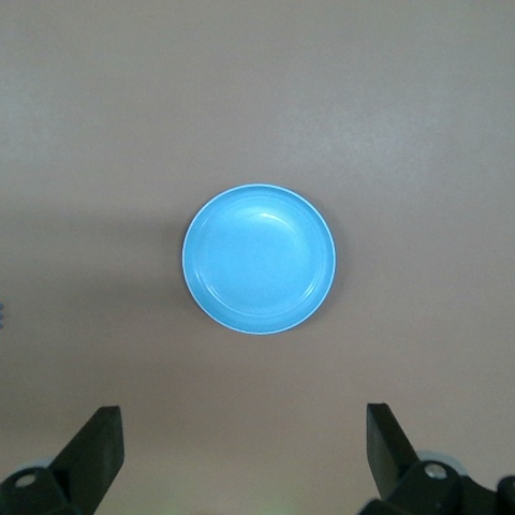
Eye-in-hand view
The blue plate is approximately 19.7 cm in width.
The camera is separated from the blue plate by 55.0 cm.
